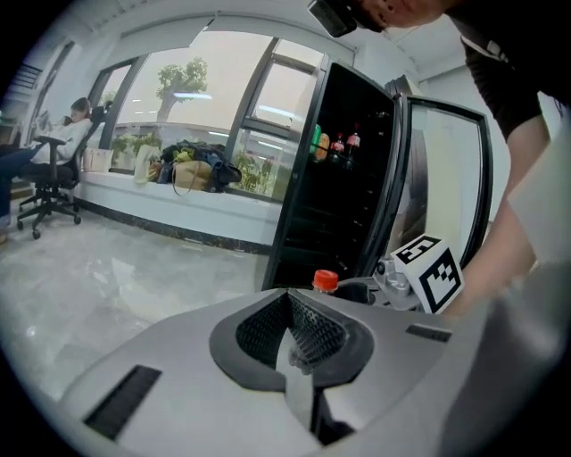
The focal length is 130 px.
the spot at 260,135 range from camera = 41.4 inches
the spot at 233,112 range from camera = 36.6 inches
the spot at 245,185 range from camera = 44.9 inches
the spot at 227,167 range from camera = 36.0 inches
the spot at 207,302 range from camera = 18.8 inches
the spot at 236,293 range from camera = 22.9 inches
